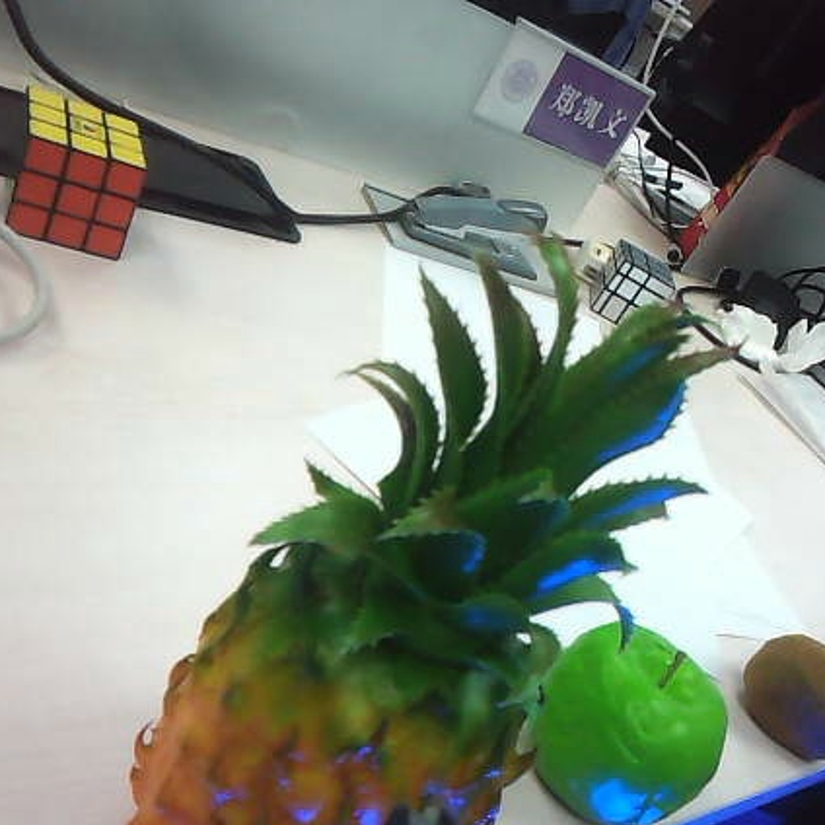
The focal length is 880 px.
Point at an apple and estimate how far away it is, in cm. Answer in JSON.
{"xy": [633, 728], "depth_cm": 33.5}
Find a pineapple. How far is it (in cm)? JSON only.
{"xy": [323, 779], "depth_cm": 20.9}
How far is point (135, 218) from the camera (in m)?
0.54
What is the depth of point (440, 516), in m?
0.18
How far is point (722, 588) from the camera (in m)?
0.57
